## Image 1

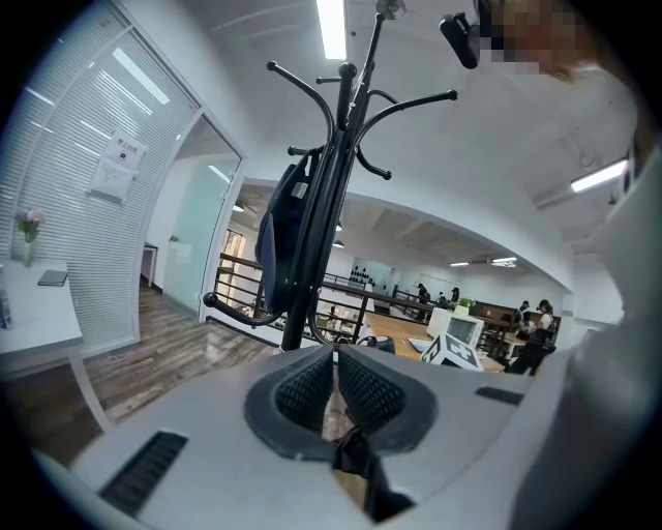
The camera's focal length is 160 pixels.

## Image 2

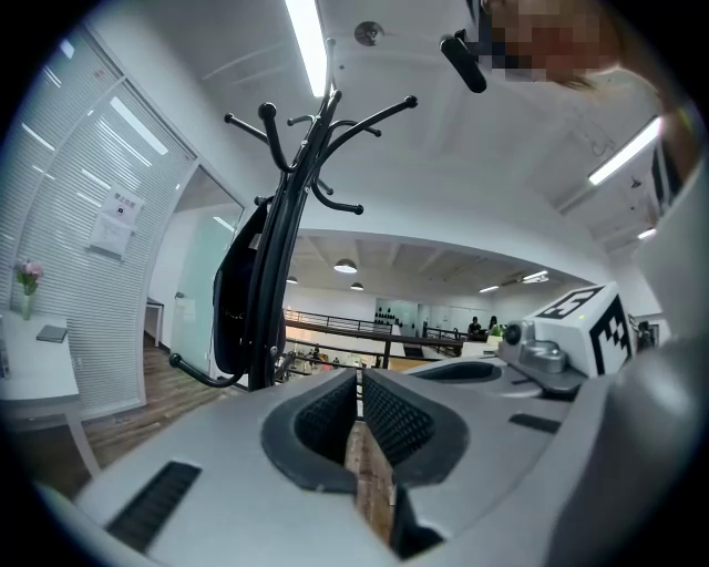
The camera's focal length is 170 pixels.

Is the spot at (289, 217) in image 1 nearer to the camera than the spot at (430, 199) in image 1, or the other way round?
The spot at (289, 217) in image 1.
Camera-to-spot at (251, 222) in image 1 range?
12.2 feet.
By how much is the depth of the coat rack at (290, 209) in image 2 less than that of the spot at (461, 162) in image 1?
4.6 feet.
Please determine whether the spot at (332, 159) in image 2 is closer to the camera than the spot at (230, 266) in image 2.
No.
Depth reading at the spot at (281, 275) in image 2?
0.7 feet.
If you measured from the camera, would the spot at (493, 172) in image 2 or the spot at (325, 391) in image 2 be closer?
The spot at (325, 391) in image 2.
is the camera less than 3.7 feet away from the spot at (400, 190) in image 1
No.
